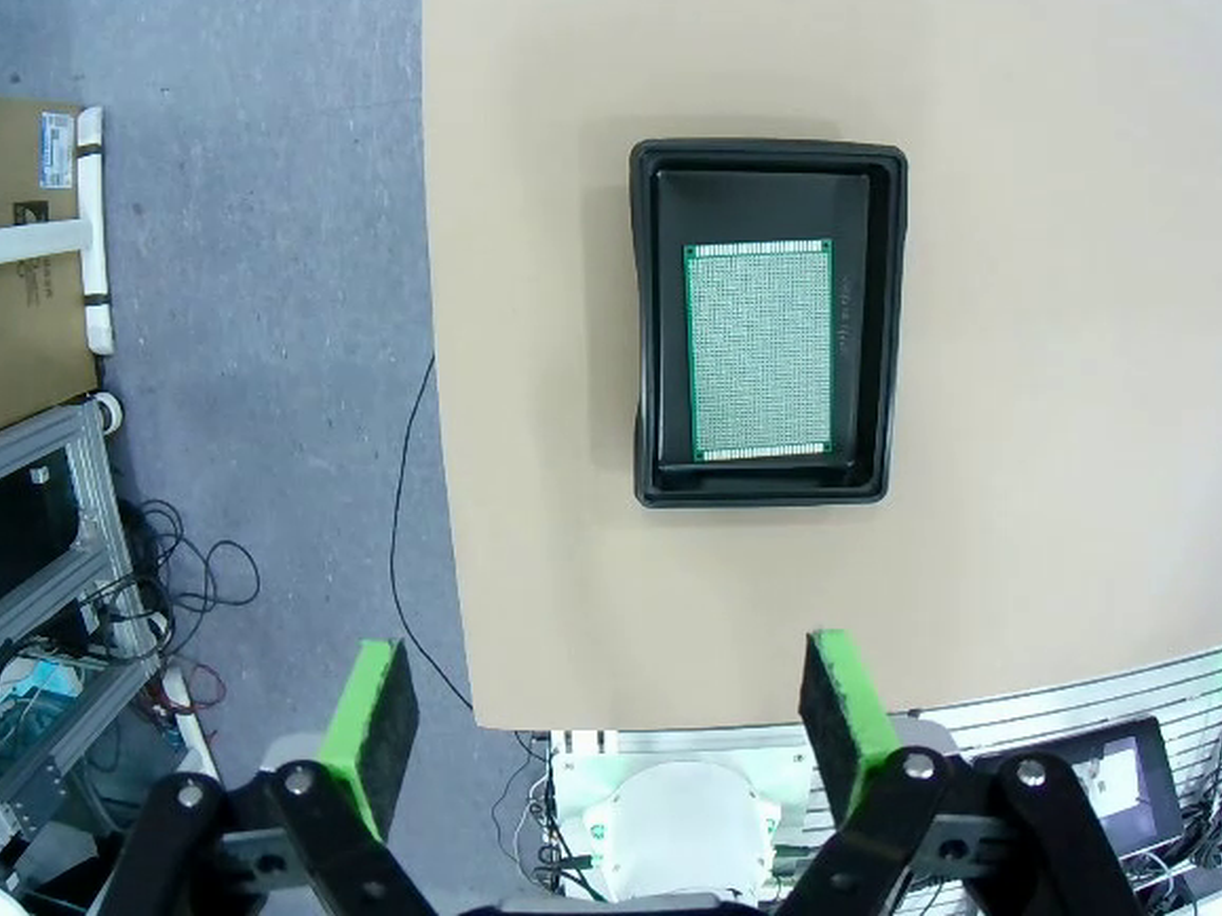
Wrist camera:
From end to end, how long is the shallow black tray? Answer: 188 millimeters.
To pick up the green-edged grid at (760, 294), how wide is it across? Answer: About 80 millimeters.
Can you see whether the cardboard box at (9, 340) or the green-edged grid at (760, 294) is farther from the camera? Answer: The cardboard box, by depth.
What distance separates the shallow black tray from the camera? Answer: 381 millimeters.
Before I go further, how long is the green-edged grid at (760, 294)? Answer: Approximately 119 millimeters.
